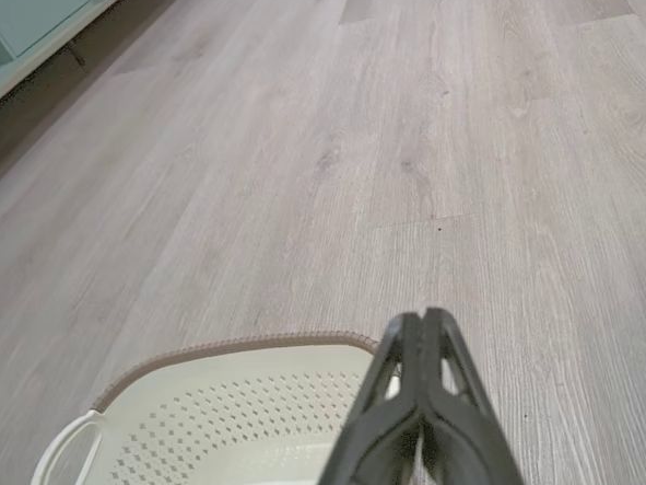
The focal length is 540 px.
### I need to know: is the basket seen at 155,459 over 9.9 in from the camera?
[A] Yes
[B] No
A

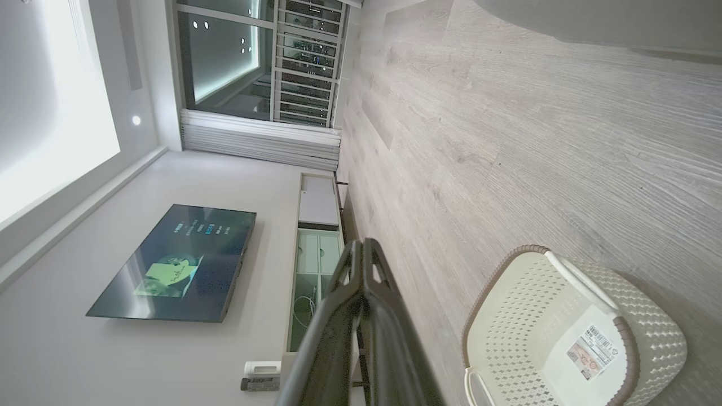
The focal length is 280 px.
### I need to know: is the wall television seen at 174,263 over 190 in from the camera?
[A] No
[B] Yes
A

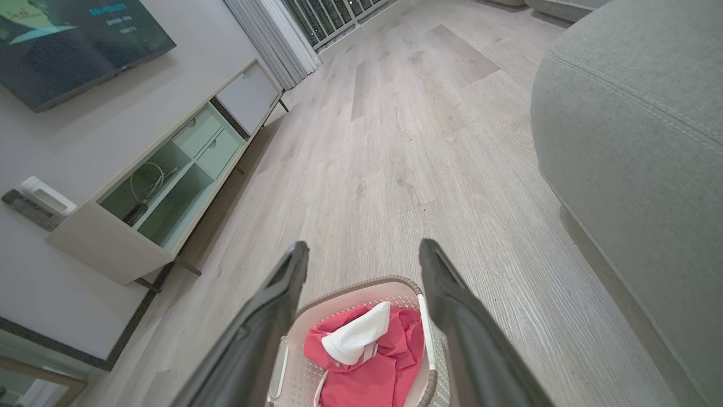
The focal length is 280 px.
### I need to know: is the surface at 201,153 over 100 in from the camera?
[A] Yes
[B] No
B

